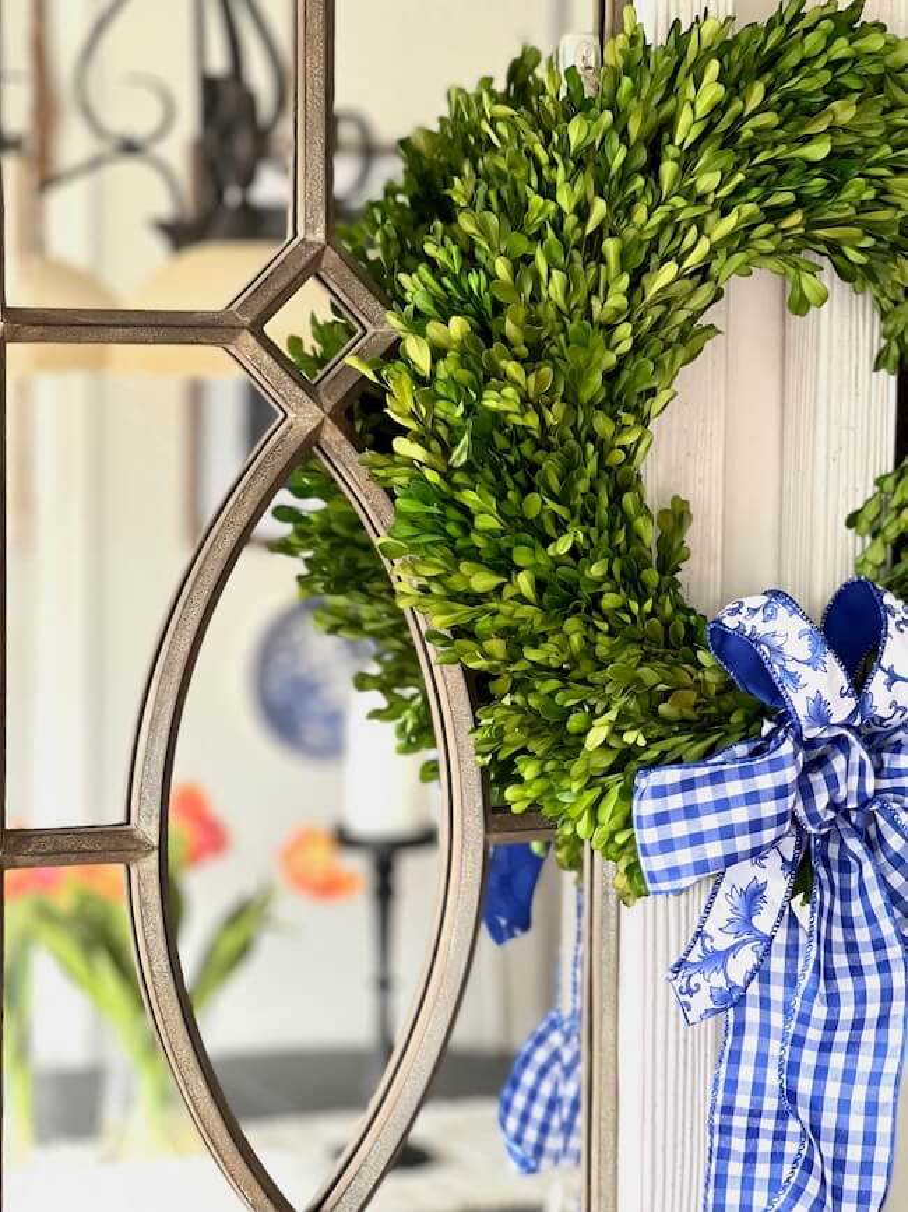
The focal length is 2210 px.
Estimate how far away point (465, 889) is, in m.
1.197
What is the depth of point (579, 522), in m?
1.142
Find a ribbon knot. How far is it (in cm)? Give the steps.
Location: (836, 782)
Endpoints: (827, 831), (844, 727)
Apparent size = sqrt((844 - 827)**2 + (831 - 727)**2) = 105 px
Actual size ~ 5.5 cm
Distance = focal length * actual size / apparent size = 2210 * 5.5 / 105 = 115.8 cm
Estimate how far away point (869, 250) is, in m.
1.183
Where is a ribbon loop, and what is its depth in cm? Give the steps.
Location: (706, 817)
Endpoints: (640, 857), (799, 758)
Apparent size = sqrt((799 - 640)**2 + (857 - 758)**2) = 187 px
Actual size ~ 9.6 cm
Distance = focal length * actual size / apparent size = 2210 * 9.6 / 187 = 113.5 cm
